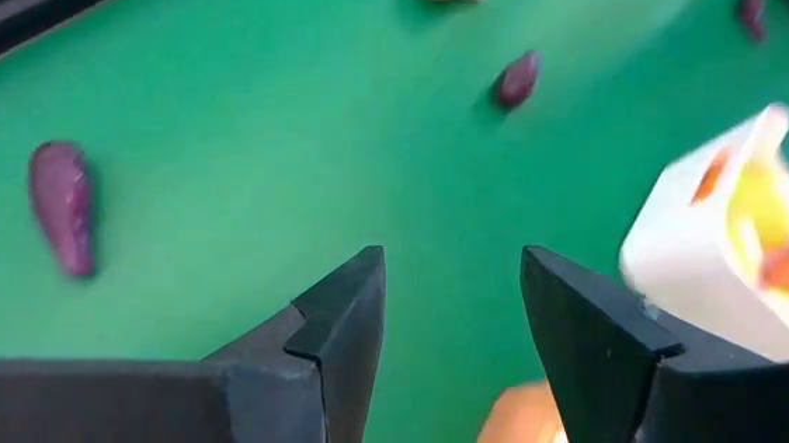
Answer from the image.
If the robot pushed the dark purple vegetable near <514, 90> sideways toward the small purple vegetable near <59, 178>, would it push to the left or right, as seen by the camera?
Left

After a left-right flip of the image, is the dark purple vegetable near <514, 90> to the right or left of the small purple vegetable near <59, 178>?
Left

